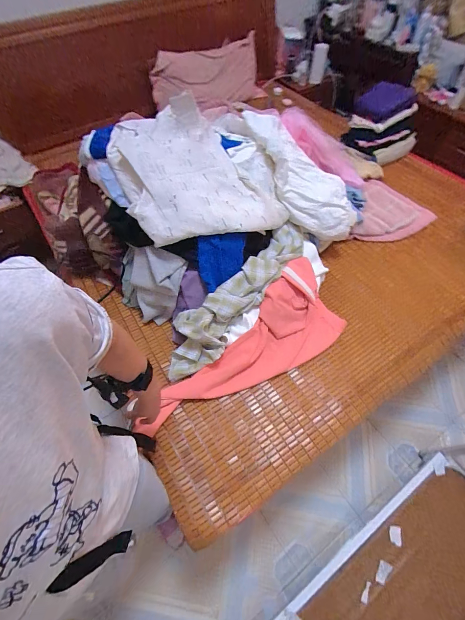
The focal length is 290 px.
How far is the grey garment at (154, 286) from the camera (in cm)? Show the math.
Opposite edges: (156, 248), (156, 324)
Physical span ≈ 25.2 cm
Span in pixels = 324 - 248 = 76 px
Depth = focal length · physical span / span in pixels = 290 · 25.2 / 76 = 96.2 cm
